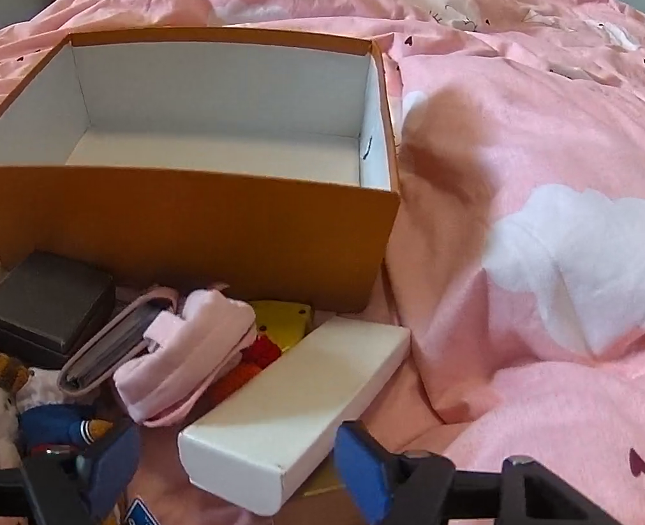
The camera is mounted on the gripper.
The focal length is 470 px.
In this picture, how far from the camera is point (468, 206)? 33.8 cm.
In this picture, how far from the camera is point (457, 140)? 36.5 cm.
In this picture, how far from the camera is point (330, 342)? 28.3 cm.
